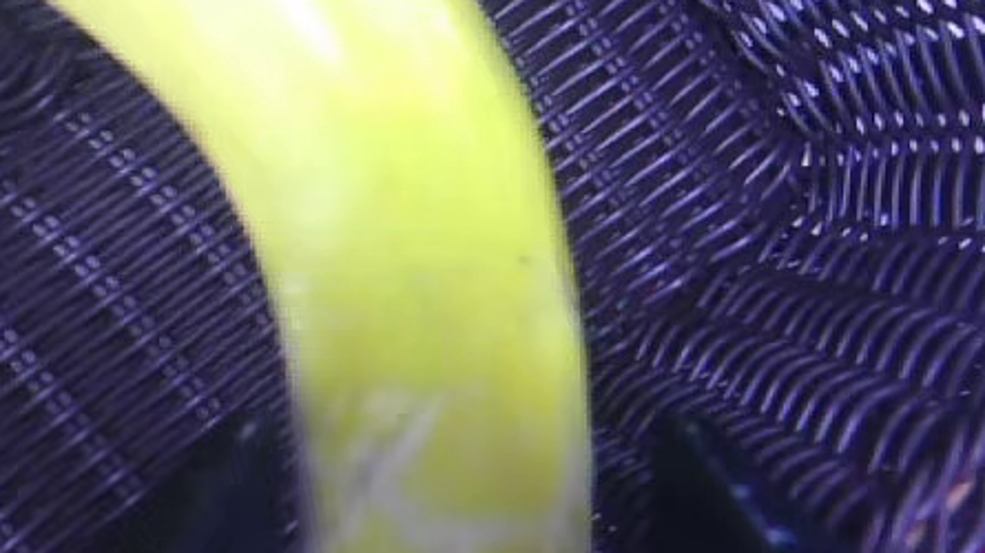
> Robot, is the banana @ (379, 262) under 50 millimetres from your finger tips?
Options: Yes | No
Yes
